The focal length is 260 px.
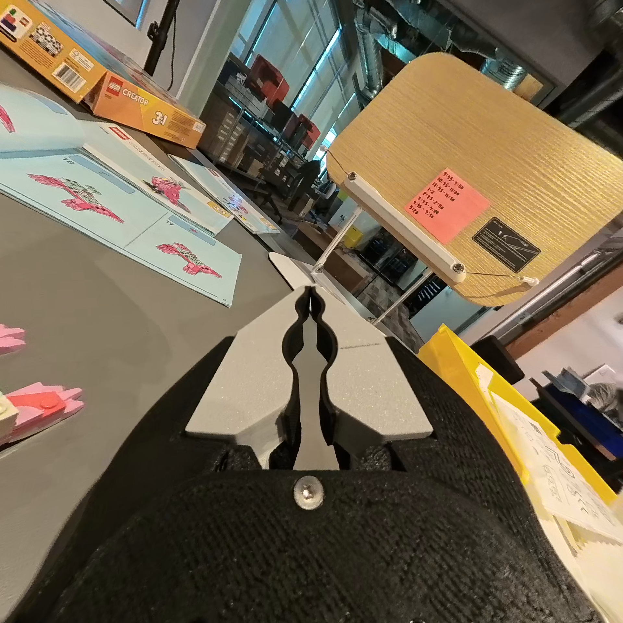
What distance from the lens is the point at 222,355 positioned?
0.290ft

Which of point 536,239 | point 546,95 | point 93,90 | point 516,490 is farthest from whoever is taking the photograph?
point 546,95

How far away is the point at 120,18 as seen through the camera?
2.305 meters

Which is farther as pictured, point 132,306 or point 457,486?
point 132,306

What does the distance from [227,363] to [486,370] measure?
316 mm

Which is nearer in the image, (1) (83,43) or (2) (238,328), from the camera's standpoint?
(2) (238,328)

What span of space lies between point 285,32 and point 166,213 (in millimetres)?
5121

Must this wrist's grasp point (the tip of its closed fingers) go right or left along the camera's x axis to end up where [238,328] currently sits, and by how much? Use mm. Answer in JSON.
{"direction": "left", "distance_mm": 64}

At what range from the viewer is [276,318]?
0.106m

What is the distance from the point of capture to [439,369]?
28.6cm

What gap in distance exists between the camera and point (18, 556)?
8.1cm

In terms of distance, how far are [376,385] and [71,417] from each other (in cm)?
13.1

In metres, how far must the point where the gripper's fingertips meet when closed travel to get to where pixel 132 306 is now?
0.123

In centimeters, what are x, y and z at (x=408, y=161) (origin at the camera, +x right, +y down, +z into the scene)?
(13.7, -21.1, 36.9)

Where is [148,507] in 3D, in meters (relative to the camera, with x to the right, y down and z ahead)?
(-0.030, 0.036, 0.049)

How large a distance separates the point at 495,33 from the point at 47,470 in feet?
10.629

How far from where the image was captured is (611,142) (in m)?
2.358

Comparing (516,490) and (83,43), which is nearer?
(516,490)

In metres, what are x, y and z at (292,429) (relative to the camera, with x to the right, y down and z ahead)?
(-0.013, 0.082, 0.182)

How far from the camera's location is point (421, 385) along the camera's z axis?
77 millimetres

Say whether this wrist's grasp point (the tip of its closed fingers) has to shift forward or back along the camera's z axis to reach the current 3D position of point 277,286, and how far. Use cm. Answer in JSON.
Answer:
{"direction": "forward", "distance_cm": 20.0}

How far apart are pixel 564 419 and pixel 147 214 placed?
242.5cm

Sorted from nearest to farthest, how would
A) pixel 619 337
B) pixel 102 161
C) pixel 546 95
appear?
1. pixel 102 161
2. pixel 546 95
3. pixel 619 337

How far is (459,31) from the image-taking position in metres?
2.630

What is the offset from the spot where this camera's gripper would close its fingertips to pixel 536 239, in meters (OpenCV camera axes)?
(0.279, -0.075, 0.170)

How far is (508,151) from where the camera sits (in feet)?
1.111

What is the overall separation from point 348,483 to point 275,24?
5224 millimetres
